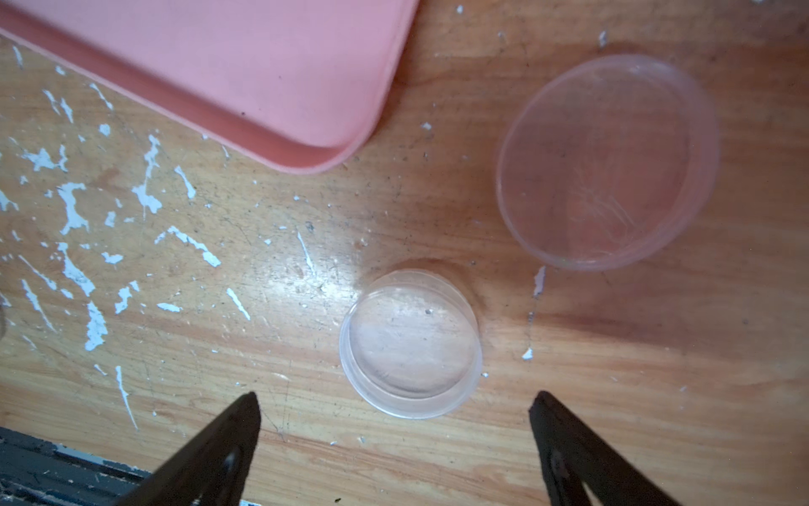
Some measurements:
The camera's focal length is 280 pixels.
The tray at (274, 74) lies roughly 13 cm from the fingertips.
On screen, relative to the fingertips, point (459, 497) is lower.
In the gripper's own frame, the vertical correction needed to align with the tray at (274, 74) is 9 cm up.
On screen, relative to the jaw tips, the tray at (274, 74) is higher.
